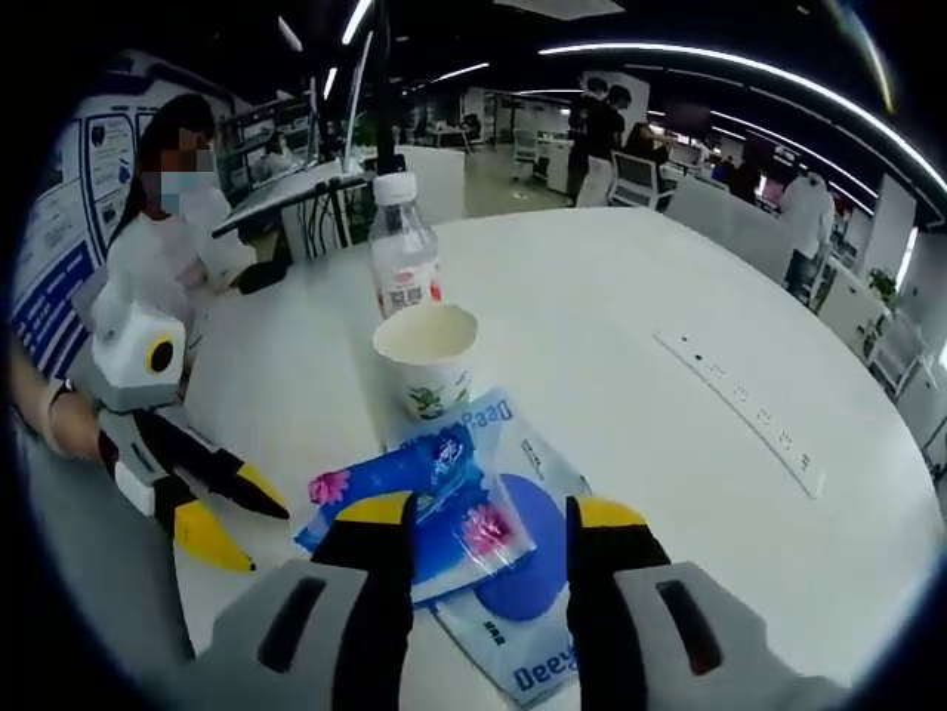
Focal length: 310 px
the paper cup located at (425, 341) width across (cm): 6
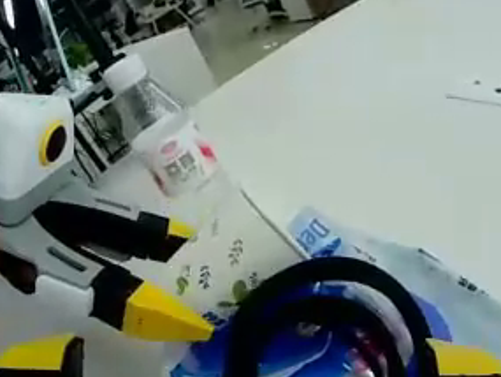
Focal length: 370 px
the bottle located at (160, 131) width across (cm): 5
